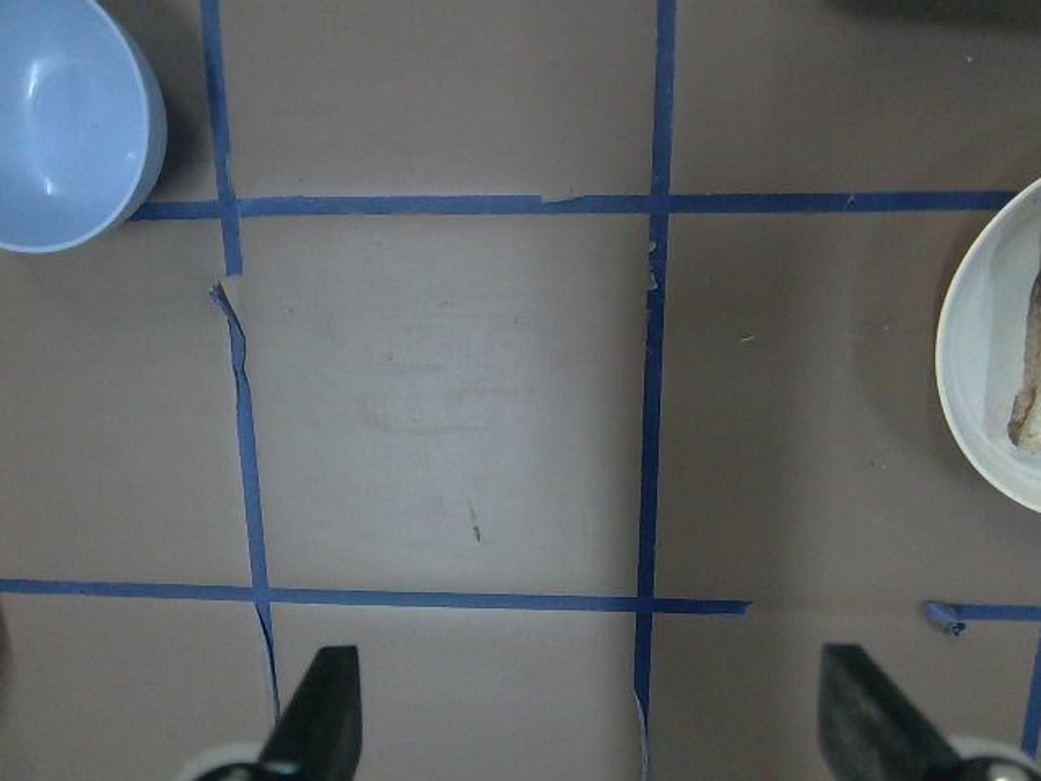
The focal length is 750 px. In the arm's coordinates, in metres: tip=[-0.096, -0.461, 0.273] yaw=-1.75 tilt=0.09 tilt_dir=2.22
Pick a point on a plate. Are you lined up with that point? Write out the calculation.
Plate: pixel (976, 392)
Going straight down, the gripper lands at: (578, 406)
Error right in the image ≈ 0.218 m
Error up in the image ≈ 0.008 m
Image right, in the arm's axes = (cos(yaw), sin(yaw)) = (cos(-1.75), sin(-1.75)) = (-0.178, -0.984)
Image up, in the arm's axes = (-sin(yaw), cos(yaw)) = (0.984, -0.178)
Move = error right · image right + error up · image up = 0.218 · (-0.178, -0.984) + 0.008 · (0.984, -0.178) = (-0.031, -0.216) m
New position = tip + move = (-0.096, -0.461) + (-0.031, -0.216) = (-0.127, -0.677) m
Length of the move = √((-0.031)² + (-0.216)²) = 0.218 m
Lined up (within 0.02 m)? 0.218 ≥ 0.02, so no
